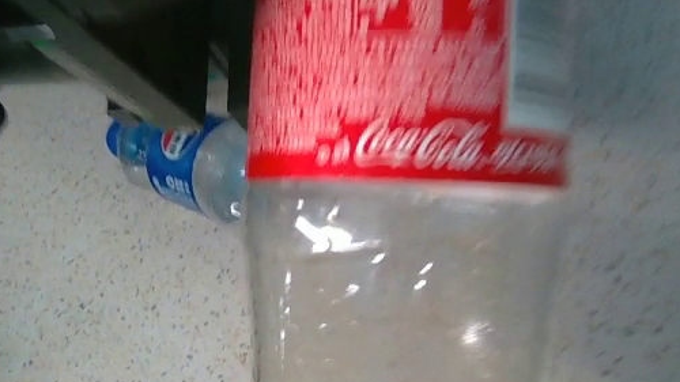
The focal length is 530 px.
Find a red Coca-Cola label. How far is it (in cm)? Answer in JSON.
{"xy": [405, 40], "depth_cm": 8.1}
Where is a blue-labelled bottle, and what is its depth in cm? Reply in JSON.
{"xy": [181, 167], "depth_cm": 27.2}
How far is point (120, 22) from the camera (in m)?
0.09
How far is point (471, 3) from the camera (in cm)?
8.1
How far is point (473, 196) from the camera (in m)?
0.09
